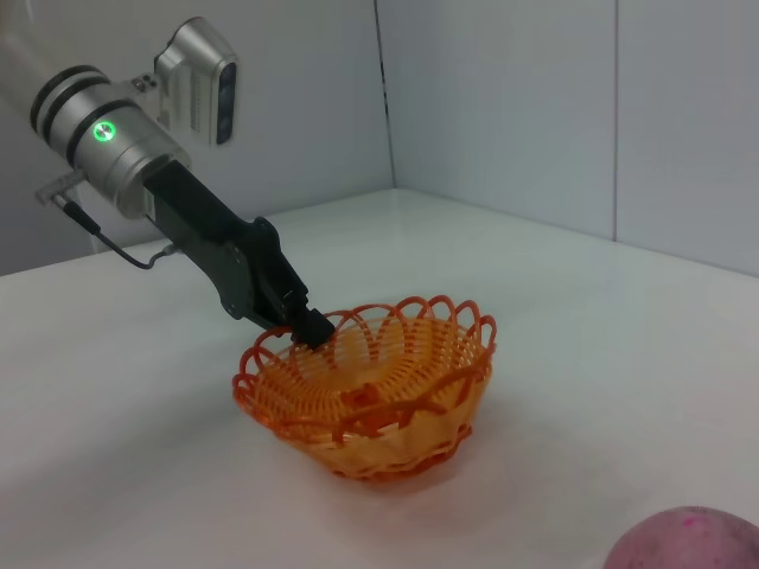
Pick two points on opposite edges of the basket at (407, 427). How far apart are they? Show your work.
Actual size: about 12.3 cm
Edges: (250, 414), (490, 374)
Size in pixels = sqrt((490 - 250)^2 + (414 - 374)^2) = 243 px
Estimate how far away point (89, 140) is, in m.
0.384
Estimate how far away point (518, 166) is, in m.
0.767
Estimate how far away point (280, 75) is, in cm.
89.6
